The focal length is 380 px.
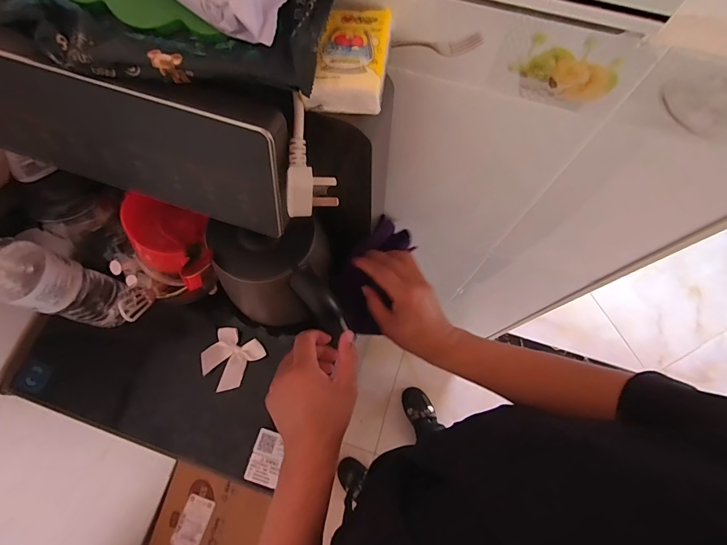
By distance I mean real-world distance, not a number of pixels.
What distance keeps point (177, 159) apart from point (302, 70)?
12.5cm

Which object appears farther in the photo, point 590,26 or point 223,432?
point 223,432

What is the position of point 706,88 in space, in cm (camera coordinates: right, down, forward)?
(23.0, -12.3, 25.8)

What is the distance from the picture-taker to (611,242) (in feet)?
1.735

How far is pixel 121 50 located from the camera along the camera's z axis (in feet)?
0.750

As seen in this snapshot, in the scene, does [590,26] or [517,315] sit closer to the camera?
[590,26]

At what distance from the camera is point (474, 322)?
0.697 meters

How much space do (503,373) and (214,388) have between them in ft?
1.170

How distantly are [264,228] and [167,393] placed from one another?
349 millimetres

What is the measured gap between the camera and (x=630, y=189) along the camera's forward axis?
47.9 centimetres

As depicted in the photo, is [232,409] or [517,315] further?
[517,315]

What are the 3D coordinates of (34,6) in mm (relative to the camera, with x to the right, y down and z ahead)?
(-200, -161, 234)

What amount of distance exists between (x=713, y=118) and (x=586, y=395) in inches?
9.89

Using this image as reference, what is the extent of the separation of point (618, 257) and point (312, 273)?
0.419 metres

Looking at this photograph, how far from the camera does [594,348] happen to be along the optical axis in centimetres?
138.5

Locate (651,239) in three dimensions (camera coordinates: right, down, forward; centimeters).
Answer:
(35.9, -4.1, 48.0)

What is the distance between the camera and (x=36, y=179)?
0.405 metres

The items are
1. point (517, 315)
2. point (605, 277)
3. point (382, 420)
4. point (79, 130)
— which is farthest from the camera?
point (382, 420)

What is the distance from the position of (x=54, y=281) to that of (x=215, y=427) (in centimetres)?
24.2

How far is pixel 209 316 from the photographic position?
606mm

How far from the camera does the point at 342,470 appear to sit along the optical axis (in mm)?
1240

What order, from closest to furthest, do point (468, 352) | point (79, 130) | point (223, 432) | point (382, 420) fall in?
1. point (79, 130)
2. point (468, 352)
3. point (223, 432)
4. point (382, 420)

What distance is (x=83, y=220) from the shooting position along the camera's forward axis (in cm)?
44.8
